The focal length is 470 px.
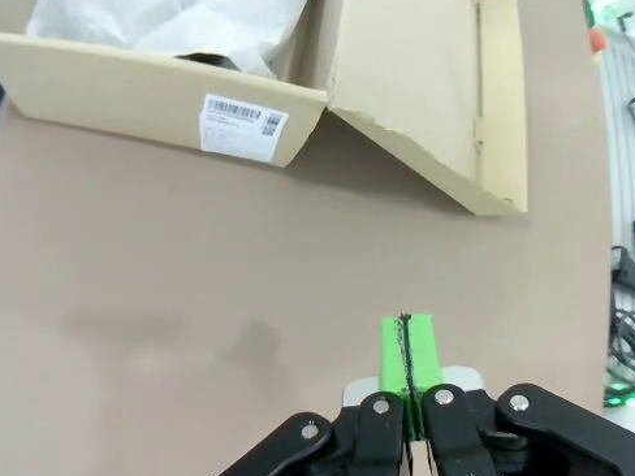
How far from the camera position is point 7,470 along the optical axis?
0.854 feet

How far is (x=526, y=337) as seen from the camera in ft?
1.31

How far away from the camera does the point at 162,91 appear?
252 millimetres

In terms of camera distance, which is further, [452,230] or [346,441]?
[452,230]

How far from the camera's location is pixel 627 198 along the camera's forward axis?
0.66 metres

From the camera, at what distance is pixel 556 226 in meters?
0.43

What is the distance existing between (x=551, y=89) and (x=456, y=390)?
1.547ft

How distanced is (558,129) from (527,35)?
119 mm

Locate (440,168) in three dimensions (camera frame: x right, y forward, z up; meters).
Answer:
(0.079, 0.296, 0.045)

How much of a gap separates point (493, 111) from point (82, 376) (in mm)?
412

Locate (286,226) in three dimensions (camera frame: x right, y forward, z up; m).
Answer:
(-0.023, 0.354, 0.008)

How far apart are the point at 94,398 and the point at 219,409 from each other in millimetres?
90

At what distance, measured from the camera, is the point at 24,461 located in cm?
26.6

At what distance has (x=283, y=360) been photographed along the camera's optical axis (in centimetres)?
33.5

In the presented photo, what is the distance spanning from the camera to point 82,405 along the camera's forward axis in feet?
0.94

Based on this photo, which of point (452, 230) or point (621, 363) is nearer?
point (452, 230)

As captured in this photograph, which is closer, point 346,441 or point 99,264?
point 346,441
